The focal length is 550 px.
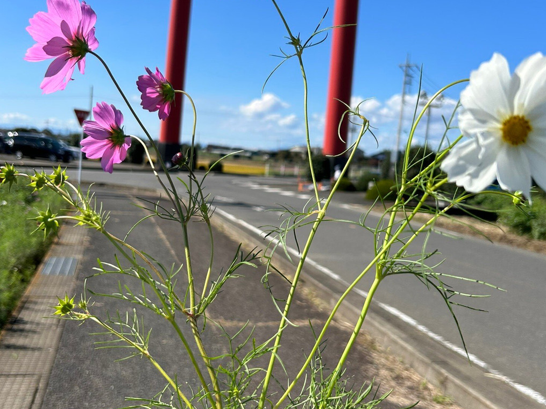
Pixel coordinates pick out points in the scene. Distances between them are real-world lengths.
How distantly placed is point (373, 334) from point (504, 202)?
10.4 metres

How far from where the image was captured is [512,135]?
2.42ft

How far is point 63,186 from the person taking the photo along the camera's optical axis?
1.28 meters

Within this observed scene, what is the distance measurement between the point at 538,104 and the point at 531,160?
0.26 ft

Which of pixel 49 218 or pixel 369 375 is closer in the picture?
pixel 49 218

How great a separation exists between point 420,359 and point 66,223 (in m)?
8.26

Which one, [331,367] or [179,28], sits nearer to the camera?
[331,367]

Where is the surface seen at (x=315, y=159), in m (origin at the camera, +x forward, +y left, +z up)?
(30.71, -2.38, 2.49)

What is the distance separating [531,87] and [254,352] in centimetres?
92

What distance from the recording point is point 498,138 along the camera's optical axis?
0.73 meters

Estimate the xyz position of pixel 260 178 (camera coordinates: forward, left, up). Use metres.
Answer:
(37.70, 0.85, 1.81)

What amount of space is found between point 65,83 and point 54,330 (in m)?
3.83

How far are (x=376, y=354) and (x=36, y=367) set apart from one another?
265 centimetres

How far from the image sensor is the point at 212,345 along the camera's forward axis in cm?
453

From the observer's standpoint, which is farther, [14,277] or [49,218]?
[14,277]

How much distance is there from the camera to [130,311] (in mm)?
5120

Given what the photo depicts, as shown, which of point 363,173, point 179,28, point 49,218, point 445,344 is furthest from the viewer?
point 179,28

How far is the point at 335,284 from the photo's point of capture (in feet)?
22.8

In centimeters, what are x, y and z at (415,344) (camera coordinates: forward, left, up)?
(460, -120, -118)

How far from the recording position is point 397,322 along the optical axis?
5.43 meters

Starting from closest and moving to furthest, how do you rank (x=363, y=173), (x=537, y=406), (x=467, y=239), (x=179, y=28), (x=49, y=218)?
(x=49, y=218), (x=537, y=406), (x=467, y=239), (x=363, y=173), (x=179, y=28)

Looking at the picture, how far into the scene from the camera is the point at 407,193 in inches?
51.7

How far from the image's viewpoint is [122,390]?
355 centimetres
